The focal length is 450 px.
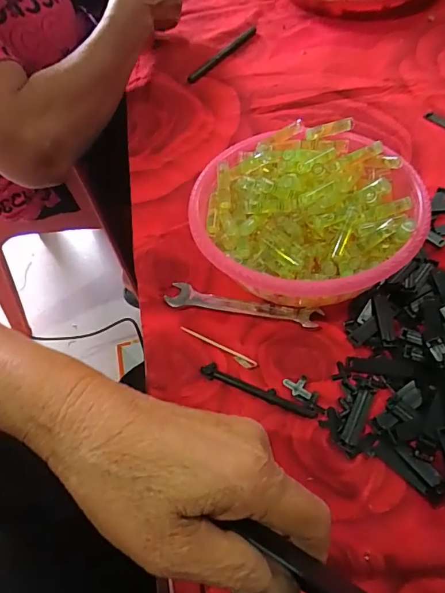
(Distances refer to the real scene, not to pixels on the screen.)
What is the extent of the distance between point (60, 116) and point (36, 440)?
33.4 cm

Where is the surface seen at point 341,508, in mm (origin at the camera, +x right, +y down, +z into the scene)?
(67, 120, 251)

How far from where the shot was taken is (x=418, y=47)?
1.737 feet

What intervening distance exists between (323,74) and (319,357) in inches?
14.36

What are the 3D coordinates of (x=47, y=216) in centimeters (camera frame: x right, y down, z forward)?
(-26.6, -12.2, 67.7)

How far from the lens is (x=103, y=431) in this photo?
0.188 meters

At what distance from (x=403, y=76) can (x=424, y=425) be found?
1.302 feet

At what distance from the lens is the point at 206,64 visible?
1.774ft

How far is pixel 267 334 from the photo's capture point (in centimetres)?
31.9

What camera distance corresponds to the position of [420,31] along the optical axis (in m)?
0.550

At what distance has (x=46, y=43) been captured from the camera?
0.511 meters

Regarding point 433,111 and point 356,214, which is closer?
point 356,214

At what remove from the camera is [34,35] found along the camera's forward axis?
499 mm

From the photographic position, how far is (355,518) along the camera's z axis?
9.74 inches

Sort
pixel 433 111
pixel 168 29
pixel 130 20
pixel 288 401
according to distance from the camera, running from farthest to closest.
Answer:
pixel 168 29 → pixel 130 20 → pixel 433 111 → pixel 288 401

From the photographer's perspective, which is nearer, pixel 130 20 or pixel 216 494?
pixel 216 494

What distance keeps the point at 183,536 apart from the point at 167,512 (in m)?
0.013

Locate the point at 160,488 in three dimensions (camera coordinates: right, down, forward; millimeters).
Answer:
(-25, 78, 179)

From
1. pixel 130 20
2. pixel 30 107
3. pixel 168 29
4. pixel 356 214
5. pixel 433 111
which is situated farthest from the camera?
pixel 168 29

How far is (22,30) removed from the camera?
1.616 ft

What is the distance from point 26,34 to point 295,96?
306 millimetres

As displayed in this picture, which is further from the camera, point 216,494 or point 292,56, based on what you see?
point 292,56

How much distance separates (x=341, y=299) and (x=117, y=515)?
0.679ft
